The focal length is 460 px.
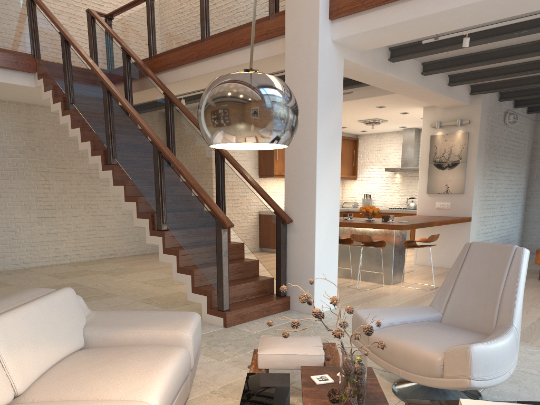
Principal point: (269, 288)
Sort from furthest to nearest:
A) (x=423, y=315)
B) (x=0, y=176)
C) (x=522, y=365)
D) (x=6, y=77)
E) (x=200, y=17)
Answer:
(x=0, y=176) > (x=6, y=77) > (x=200, y=17) > (x=522, y=365) > (x=423, y=315)

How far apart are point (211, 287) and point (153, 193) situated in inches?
52.3

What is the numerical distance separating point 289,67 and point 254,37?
81 centimetres

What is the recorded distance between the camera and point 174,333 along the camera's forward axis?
2.93m

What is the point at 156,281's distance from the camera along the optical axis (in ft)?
23.3

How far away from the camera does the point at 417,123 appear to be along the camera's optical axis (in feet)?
32.9

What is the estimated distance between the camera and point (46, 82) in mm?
6566

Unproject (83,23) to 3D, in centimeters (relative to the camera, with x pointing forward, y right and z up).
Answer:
(851, -345, 489)

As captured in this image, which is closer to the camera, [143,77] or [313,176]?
[313,176]

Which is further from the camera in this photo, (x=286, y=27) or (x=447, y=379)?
(x=286, y=27)

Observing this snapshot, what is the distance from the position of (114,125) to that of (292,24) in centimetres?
239

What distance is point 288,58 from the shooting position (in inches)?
191

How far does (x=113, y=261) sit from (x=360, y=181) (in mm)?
6789

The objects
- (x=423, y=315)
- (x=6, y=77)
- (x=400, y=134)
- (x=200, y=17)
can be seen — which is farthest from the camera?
(x=400, y=134)

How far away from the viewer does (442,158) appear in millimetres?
8018

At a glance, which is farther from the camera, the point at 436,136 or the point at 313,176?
the point at 436,136

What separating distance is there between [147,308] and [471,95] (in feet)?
20.4

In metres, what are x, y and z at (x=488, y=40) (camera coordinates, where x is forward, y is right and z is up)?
(4.81, 2.28, 2.59)

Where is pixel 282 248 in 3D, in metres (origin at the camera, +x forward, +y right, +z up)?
(5.21, 0.14, 0.45)

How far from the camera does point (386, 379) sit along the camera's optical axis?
11.1 ft

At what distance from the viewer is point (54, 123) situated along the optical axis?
27.5 feet

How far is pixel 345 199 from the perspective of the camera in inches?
499

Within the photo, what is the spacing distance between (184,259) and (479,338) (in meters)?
3.19
